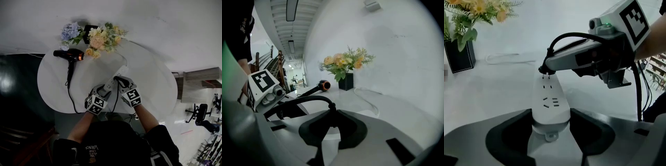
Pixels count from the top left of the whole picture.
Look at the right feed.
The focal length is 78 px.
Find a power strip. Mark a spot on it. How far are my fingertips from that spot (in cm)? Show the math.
Where the fingertips would meet: pixel (555, 108), depth: about 11.0 cm
Power strip: pixel (550, 98), depth: about 10.6 cm
Ahead = object depth - fingertip depth = 10.6 - 11.0 = -0.4 cm
Right of the fingertips: about -0.8 cm
Down from the fingertips: about -1.8 cm
Total distance = sqrt(ahead^2 + right^2 + down^2) = sqrt((-0.4)^2 + (-0.8)^2 + (-1.8)^2) = 2.0 cm
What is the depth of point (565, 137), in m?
0.09
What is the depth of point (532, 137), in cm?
8.9
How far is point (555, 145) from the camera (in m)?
0.08
